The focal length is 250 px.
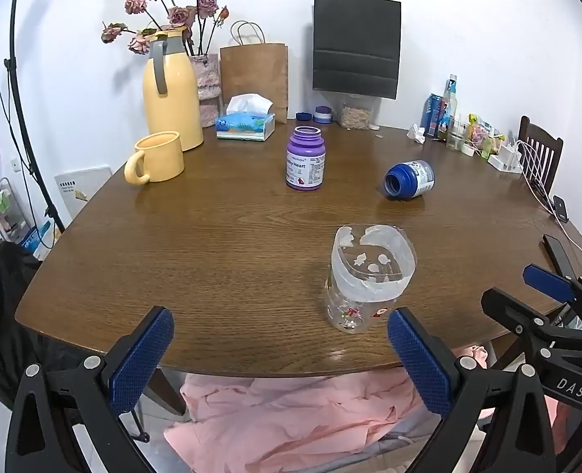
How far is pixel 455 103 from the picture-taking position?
0.716 meters

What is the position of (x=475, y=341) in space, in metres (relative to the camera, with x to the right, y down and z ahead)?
(0.213, 0.119, 0.216)

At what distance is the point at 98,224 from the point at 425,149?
85.2 centimetres

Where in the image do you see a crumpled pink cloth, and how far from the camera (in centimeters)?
(281,418), 22.7 centimeters

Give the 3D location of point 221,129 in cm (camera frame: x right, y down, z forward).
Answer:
(-17.6, -27.6, 59.8)

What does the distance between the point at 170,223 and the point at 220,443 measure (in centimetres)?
31.5

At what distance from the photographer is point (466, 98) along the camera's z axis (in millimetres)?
723

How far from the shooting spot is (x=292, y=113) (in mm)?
805

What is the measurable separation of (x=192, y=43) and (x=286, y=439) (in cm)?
86.6

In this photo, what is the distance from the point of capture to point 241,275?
28.2 cm

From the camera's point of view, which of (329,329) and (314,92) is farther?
(314,92)

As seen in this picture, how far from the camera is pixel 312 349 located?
0.219 metres

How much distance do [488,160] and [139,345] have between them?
1053 millimetres

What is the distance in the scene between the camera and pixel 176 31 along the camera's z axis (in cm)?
39.0

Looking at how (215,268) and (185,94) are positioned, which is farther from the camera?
(185,94)

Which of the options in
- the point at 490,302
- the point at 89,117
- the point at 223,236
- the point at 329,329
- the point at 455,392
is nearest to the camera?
the point at 455,392

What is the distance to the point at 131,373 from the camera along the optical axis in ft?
0.205

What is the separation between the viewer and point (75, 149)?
777 mm
